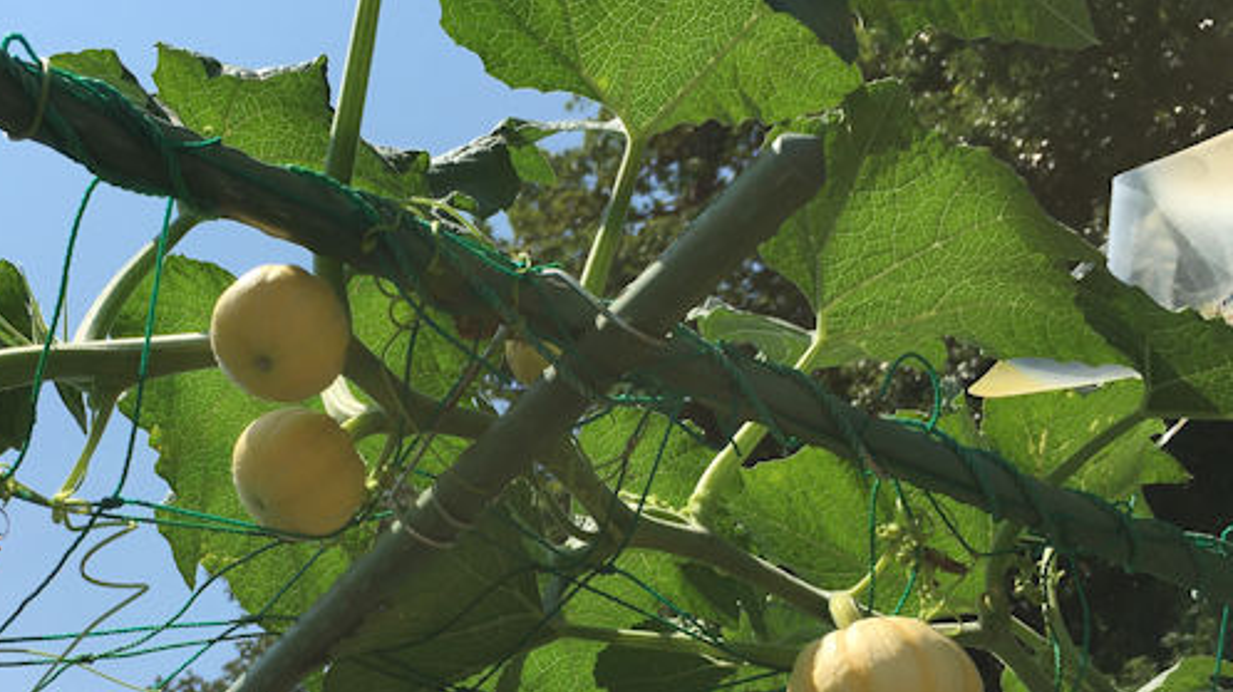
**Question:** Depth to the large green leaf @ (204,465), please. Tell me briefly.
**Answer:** The camera is 118.9 centimeters from the large green leaf @ (204,465).

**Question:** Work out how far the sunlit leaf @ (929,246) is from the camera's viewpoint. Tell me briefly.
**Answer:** It's roughly 109.8 centimeters from the lens.

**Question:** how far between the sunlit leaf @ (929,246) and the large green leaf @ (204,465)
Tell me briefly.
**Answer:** I'd say 37.3 centimeters.

